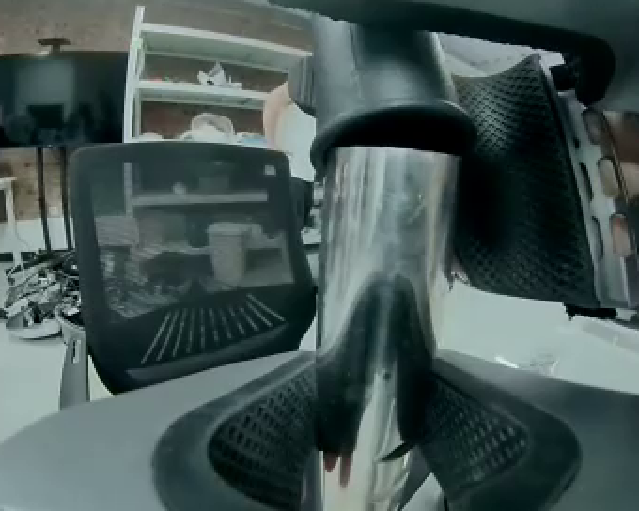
Quick one: depth of the surface at column 155, row 286? Use meters.
0.56 m
Looking at this photo, is the surface at column 119, row 269 or the surface at column 275, row 62 farther from where the picture was taken?
The surface at column 275, row 62
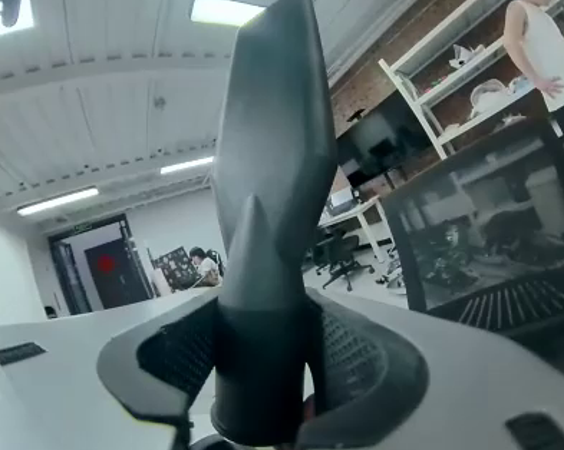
Quick one: depth of the surface at column 168, row 161? Use meters.
3.54 m
Looking at this photo, is the surface at column 398, row 27 or the surface at column 127, row 214 farther from where the picture was taken?
The surface at column 127, row 214
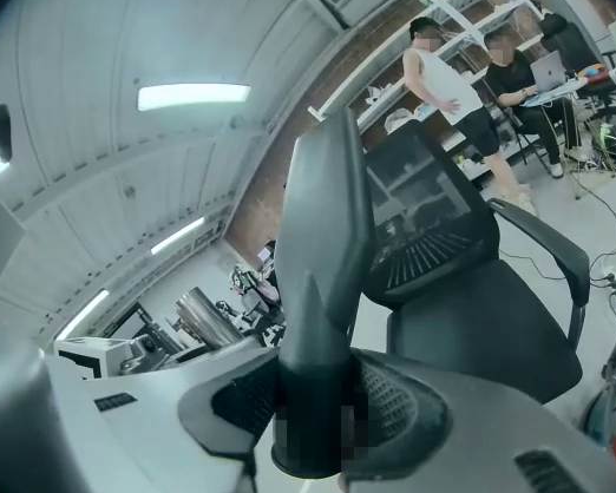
Quick one: depth of the surface at column 210, row 166? Use meters.
3.05 m
Looking at this photo, is the surface at column 163, row 323 or the surface at column 204, row 136 farther from where the picture was taken?
The surface at column 163, row 323
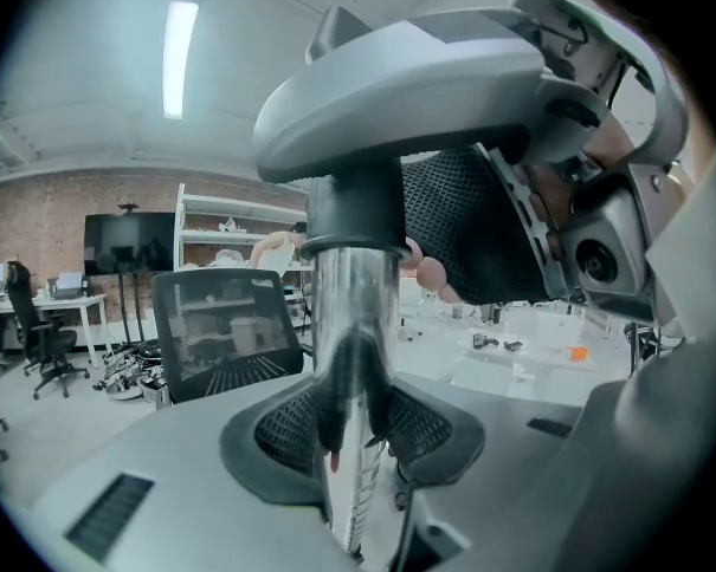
Quick one: depth of the surface at column 247, row 144? Use meters.
2.10 m
Looking at this photo, is the surface at column 231, row 143 or the surface at column 223, row 333 farther from where the picture was taken?
The surface at column 231, row 143
